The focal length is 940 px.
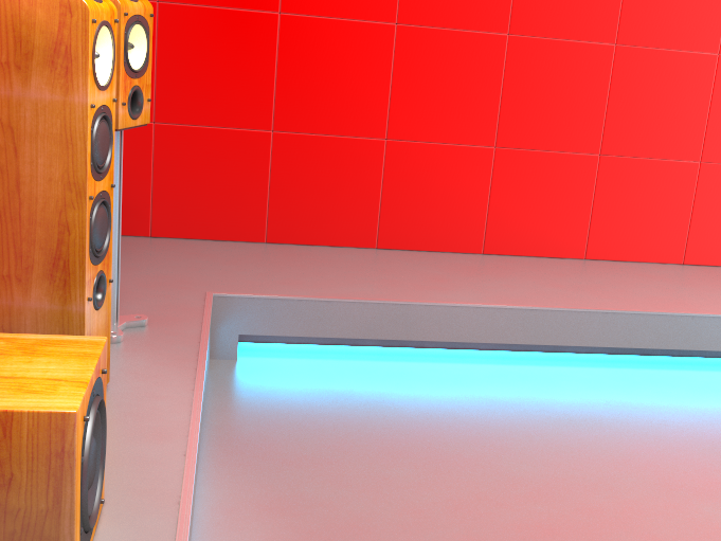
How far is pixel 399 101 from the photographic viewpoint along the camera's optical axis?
161 inches

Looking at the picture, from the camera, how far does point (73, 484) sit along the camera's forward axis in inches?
62.0

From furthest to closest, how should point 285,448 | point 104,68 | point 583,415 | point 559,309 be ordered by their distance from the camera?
point 559,309, point 583,415, point 285,448, point 104,68

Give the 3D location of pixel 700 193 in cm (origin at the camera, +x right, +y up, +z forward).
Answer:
(161, 37, 439)

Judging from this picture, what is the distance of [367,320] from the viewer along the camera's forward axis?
3.51 meters

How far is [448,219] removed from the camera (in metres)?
4.28

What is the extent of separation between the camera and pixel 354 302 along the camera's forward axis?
348 centimetres

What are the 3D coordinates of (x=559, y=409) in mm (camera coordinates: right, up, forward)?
(699, -486, 3280)

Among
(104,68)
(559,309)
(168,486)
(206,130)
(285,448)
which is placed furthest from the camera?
(206,130)

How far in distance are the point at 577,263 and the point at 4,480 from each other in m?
3.22

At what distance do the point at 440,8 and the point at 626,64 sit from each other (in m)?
0.89

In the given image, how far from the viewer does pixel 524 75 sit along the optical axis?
414 cm

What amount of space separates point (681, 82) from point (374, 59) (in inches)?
56.1

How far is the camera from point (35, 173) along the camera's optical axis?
2200 mm

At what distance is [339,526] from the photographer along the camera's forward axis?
2424mm

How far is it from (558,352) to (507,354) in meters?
0.23

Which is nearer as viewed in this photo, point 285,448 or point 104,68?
point 104,68

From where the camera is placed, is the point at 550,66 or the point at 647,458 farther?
the point at 550,66

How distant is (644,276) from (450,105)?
1.16 metres

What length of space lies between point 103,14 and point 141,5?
561 mm

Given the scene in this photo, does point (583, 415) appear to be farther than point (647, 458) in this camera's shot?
Yes

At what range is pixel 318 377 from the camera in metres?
3.39

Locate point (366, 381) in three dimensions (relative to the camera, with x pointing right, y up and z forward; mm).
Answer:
(24, -399, 3386)
